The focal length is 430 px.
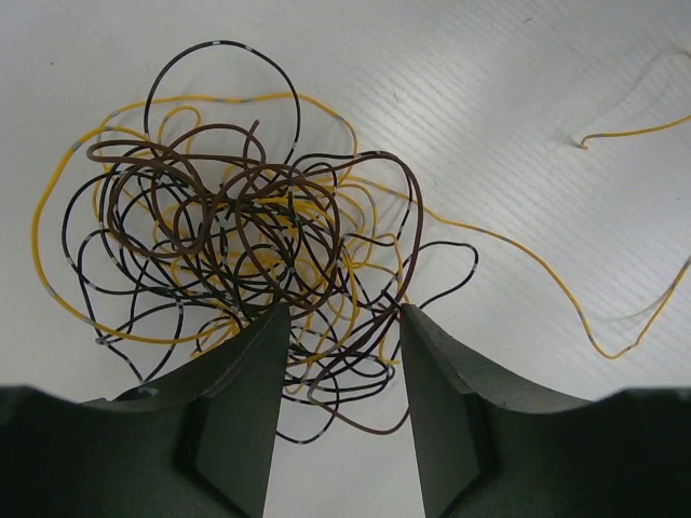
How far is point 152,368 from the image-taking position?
0.793ft

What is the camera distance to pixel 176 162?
0.682 feet

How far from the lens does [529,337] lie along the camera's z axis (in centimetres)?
23.7

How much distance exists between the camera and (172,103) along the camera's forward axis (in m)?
0.203

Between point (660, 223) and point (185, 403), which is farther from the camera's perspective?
point (660, 223)

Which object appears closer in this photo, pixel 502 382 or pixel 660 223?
pixel 502 382

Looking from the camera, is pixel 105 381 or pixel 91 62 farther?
pixel 105 381

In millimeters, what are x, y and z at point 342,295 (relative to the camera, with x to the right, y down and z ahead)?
(4, 13, 229)

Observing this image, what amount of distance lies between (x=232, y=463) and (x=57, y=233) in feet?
0.636

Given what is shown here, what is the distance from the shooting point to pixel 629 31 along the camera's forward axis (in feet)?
0.638

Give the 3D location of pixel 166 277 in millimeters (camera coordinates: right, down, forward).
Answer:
(-85, 3, 218)

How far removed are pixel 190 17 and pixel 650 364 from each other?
0.307 m

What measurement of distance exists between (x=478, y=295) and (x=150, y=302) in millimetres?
178

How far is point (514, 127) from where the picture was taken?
20.6 centimetres

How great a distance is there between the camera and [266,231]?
0.203 m

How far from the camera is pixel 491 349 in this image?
0.239 m

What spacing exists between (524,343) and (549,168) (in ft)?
0.318
